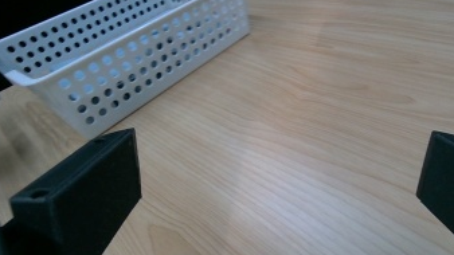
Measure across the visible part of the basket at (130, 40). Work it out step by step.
Actual span ~ 27.0 cm
Edges: (35, 93), (246, 4)
Span in the image = sqrt((246 - 35)**2 + (93 - 4)**2) = 229 px
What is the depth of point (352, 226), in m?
0.184
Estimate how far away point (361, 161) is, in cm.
22.1
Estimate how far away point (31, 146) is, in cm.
32.5
